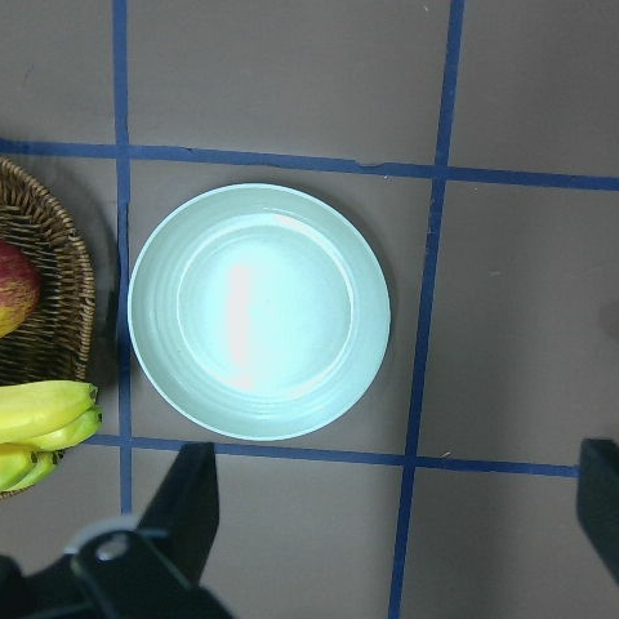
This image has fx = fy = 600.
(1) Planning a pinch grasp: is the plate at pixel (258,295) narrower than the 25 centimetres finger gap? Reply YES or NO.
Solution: YES
